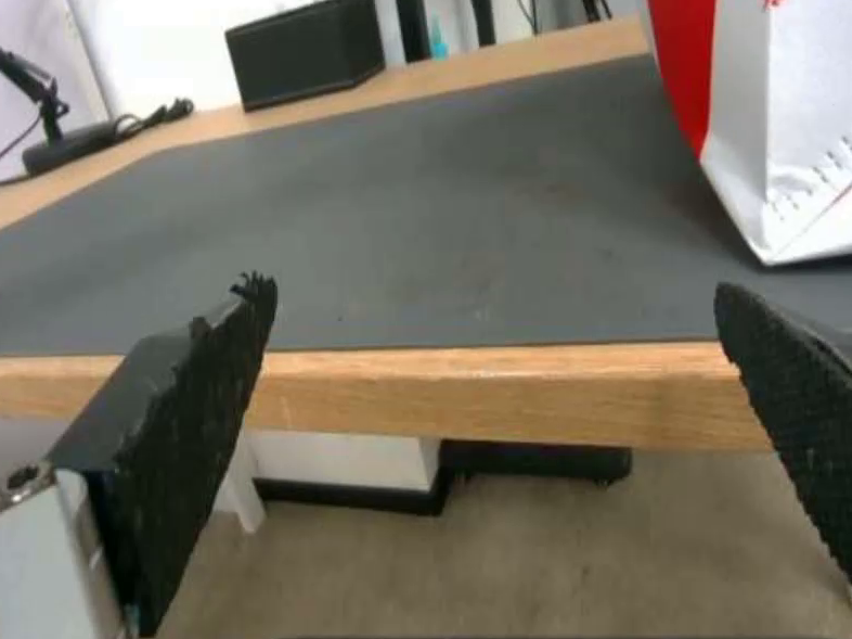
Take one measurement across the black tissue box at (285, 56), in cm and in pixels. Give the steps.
Actual span ≈ 22.8 cm
Opposite edges: (234, 70), (379, 33)
Span in pixels = √((379 - 234)² + (70 - 33)²) = 150 px
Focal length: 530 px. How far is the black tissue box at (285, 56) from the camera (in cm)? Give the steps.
Distance from the camera = focal length × actual span / span in pixels = 530 × 22.8 / 150 = 80.6 cm
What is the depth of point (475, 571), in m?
1.11
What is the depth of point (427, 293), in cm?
26.6
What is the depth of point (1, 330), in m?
0.37
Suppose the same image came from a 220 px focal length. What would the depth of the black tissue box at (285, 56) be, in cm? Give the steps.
Distance from the camera = focal length × actual span / span in pixels = 220 × 22.8 / 150 = 33.4 cm
